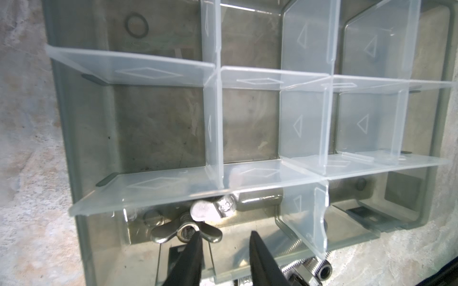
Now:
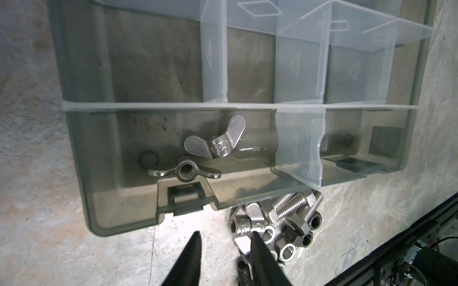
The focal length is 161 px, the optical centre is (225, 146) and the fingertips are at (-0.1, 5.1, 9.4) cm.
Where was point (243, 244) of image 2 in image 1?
out of view
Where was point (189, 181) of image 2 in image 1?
[191, 241]
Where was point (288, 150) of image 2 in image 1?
[293, 206]
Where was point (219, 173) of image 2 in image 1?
[220, 235]
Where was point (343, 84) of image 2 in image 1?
[353, 130]
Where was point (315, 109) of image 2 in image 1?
[318, 181]
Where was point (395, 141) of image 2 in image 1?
[414, 192]
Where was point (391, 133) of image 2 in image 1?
[410, 182]
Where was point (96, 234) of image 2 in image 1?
out of view
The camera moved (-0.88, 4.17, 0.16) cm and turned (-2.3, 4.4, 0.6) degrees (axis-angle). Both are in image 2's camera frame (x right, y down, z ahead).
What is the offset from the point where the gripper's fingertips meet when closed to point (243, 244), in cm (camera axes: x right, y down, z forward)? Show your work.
In image 1: out of view, so can't triangulate
Estimated depth ≈ 16.8 cm
Right of the camera ≈ 1.9 cm
Down from the camera ≈ 9.6 cm
Offset = (right, down, depth) - fingertips = (1.9, 9.6, 16.8) - (-0.1, 5.1, 9.4) = (2.0, 4.5, 7.4) cm
Between the fingers? no
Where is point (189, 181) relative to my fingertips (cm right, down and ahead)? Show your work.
In image 1: (191, 241)
Lens distortion: small, but non-square pixels can throw off triangulation
Estimated depth ≈ 13.4 cm
Right of the camera = (x - centre x) × depth / focal length = (189 - 225) × 13.4 / 161 = -3.0 cm
Down from the camera = (y - centre y) × depth / focal length = (181 - 146) × 13.4 / 161 = 2.9 cm
Offset = (right, down, depth) - fingertips = (-3.0, 2.9, 13.4) - (-0.1, 5.1, 9.4) = (-2.9, -2.2, 4.0) cm
Between the fingers? no
